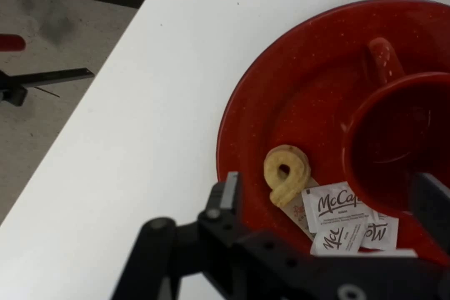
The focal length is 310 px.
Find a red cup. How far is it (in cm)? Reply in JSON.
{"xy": [426, 127], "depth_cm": 24.3}
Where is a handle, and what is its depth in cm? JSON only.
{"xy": [389, 68], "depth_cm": 19.5}
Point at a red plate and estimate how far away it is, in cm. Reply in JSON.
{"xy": [306, 84], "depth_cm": 24.8}
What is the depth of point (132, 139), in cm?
29.2
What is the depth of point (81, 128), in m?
0.293
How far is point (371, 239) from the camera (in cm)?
27.1
